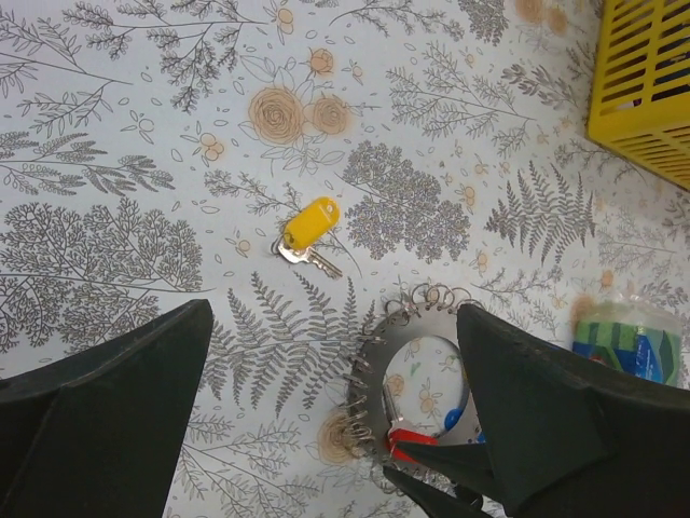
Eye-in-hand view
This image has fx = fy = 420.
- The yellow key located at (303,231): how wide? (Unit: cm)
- 2.2 cm.
